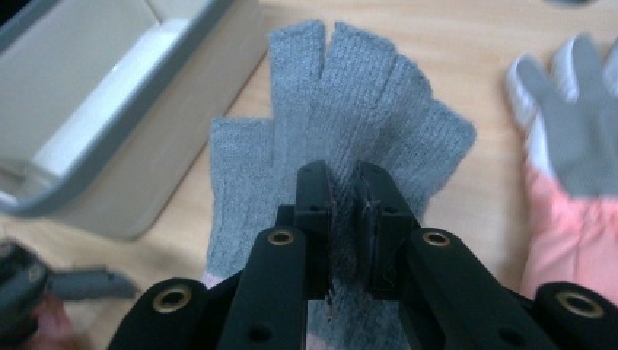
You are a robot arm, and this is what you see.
Euclidean distance the grey fingerless glove at <350, 117> to the spot at <47, 245>: 28.5 centimetres
the grey fingerless glove at <350, 117> depth value: 11.8 centimetres
depth reading for the spot at <540, 212>: 17.9 centimetres
distance from camera to the spot at <519, 183>: 21.2 centimetres
